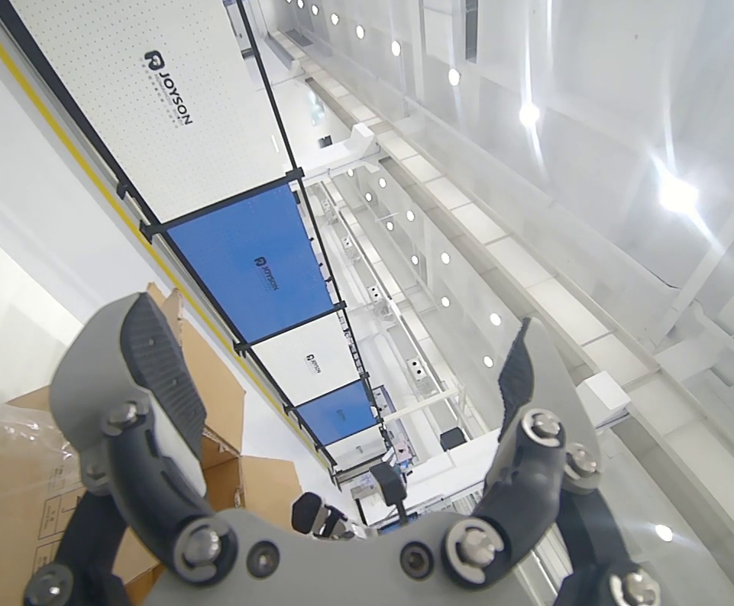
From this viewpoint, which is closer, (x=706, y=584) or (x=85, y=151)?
(x=85, y=151)

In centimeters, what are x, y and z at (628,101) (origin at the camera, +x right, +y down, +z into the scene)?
(400.1, -309.4, 559.8)

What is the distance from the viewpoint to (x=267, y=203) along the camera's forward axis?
8.398 feet

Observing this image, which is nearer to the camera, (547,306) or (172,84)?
(172,84)

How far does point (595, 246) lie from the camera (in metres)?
7.067

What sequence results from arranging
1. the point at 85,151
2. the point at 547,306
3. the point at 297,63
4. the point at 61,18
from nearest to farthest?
the point at 61,18 → the point at 85,151 → the point at 547,306 → the point at 297,63

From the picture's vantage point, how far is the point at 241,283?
2.932 m

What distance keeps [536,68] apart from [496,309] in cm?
491.4

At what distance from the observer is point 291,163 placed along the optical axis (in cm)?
244.7

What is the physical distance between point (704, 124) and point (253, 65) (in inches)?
238.53

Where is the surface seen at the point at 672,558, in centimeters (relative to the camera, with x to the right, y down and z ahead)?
(520.9, 434.9, 603.0)

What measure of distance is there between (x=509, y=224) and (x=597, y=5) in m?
4.263

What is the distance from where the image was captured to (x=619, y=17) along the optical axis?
513.0cm

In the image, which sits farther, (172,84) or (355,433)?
(355,433)

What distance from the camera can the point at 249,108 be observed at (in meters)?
2.120

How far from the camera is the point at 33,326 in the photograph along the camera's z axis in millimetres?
455

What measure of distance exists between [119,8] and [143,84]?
34.5 centimetres

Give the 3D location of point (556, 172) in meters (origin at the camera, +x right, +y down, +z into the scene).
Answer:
(3.669, -2.539, 7.244)

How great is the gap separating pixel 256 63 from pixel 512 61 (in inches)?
266.56

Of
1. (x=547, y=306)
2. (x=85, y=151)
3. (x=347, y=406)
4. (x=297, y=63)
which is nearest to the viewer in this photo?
(x=85, y=151)

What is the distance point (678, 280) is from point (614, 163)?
2.197 metres

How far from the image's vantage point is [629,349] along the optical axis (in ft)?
22.836

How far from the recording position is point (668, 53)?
4.824 m
